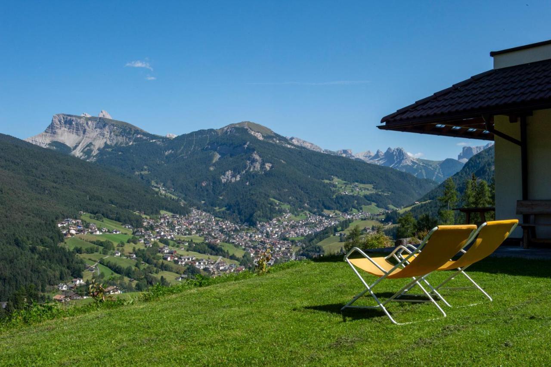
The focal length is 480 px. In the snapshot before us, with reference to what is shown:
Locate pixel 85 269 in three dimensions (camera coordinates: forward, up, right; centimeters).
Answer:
(7519, -1351, -2990)

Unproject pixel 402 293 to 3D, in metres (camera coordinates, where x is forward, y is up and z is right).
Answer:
(5.65, -1.31, 1.50)

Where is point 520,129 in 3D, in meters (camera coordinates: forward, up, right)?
(10.73, 1.22, 5.49)

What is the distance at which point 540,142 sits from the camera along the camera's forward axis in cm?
1041

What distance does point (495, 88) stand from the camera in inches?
404

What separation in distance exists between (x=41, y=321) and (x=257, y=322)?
11.1 ft

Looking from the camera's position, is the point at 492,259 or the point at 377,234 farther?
the point at 377,234

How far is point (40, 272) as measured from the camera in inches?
2744

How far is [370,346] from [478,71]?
44.4ft

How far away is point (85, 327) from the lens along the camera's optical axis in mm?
5480

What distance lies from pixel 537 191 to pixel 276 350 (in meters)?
8.81

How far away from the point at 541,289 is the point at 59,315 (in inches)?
252

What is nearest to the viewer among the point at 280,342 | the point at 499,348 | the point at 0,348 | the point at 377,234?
the point at 499,348

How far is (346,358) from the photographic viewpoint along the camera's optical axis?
143 inches

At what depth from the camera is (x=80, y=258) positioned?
262 ft

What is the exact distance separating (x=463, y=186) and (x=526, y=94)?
71.5 m

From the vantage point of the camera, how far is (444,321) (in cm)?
451

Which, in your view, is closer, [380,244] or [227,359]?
[227,359]

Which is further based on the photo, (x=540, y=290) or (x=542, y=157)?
(x=542, y=157)

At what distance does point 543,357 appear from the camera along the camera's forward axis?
328cm

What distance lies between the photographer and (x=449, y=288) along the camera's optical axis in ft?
19.9

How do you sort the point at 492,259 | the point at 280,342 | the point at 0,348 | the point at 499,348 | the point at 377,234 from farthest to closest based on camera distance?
the point at 377,234 → the point at 492,259 → the point at 0,348 → the point at 280,342 → the point at 499,348

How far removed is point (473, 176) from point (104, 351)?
33.2 meters
